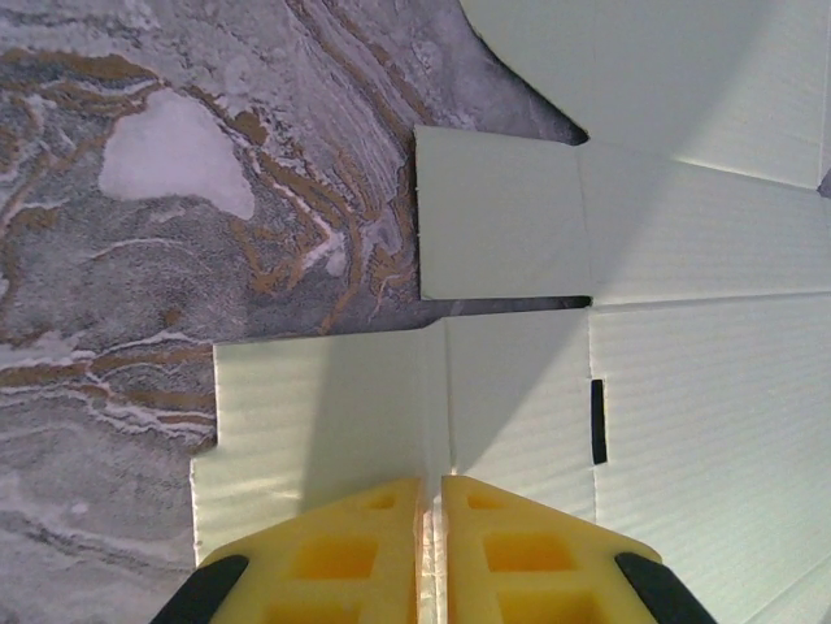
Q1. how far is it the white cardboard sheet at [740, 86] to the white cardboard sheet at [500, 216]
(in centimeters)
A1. Close to 11.7 cm.

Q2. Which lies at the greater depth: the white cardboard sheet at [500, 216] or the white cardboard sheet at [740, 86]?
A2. The white cardboard sheet at [740, 86] is more distant.

